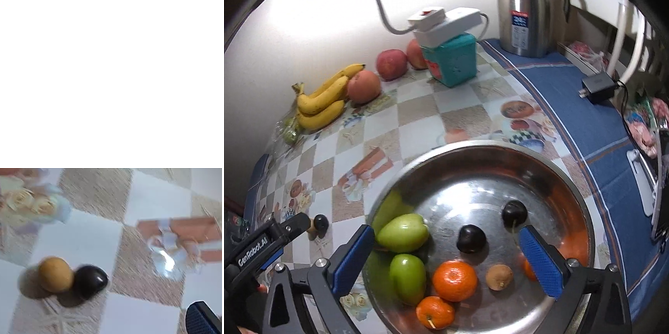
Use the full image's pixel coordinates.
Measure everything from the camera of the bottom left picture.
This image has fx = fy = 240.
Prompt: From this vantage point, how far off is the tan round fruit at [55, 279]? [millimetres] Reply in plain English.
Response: The tan round fruit at [55, 279] lies at roughly 161 mm from the camera.

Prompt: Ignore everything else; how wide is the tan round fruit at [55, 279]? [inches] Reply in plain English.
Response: The tan round fruit at [55, 279] measures 1.0 in across.

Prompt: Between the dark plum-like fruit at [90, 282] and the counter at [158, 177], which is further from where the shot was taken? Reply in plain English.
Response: Of the pair the counter at [158, 177] and the dark plum-like fruit at [90, 282], the one farther out is the counter.

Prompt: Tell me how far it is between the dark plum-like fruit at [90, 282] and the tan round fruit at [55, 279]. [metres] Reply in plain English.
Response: The distance of the dark plum-like fruit at [90, 282] from the tan round fruit at [55, 279] is about 0.025 m.

